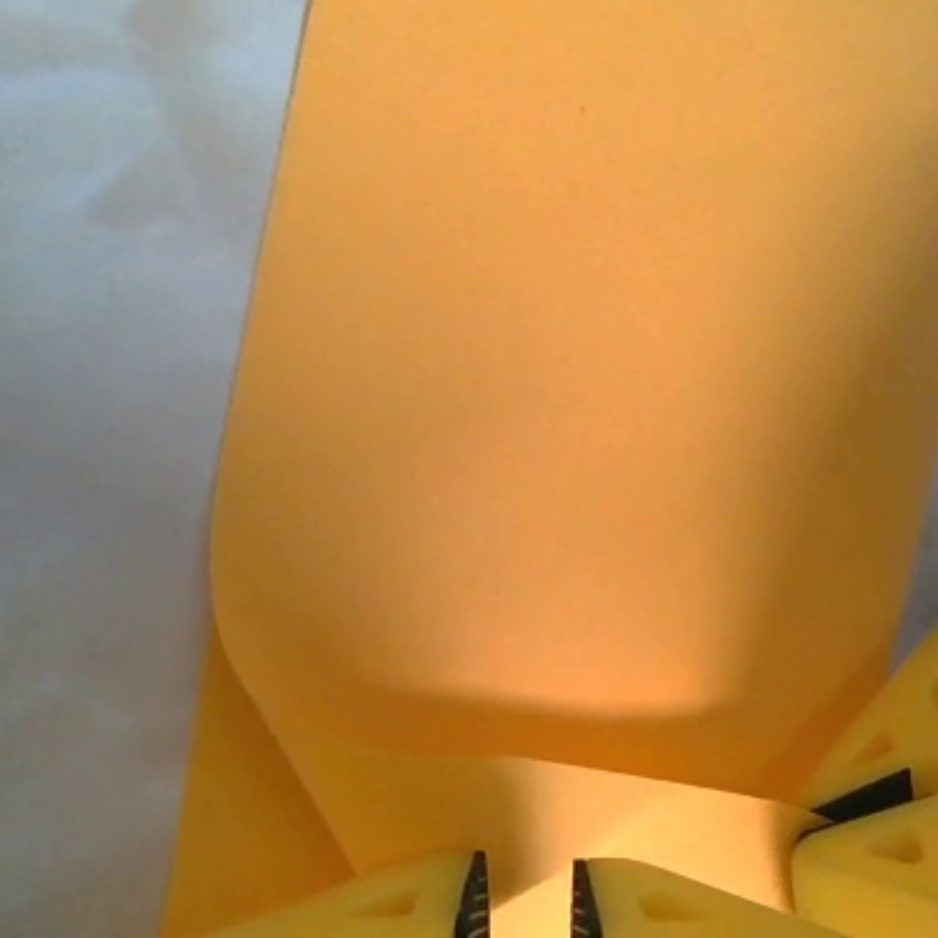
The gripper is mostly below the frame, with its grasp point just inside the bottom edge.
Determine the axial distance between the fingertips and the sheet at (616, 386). About 3.0 cm, forward only.
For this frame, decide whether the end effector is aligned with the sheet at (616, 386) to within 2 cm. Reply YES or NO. NO
